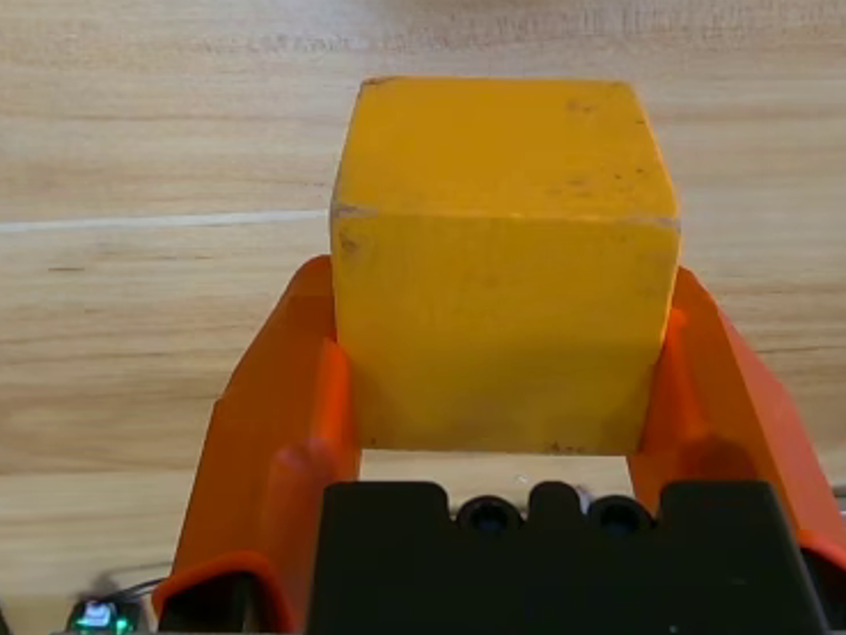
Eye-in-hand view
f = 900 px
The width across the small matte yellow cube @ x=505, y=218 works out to 4 centimeters.
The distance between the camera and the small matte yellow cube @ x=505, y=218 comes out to 11 centimeters.
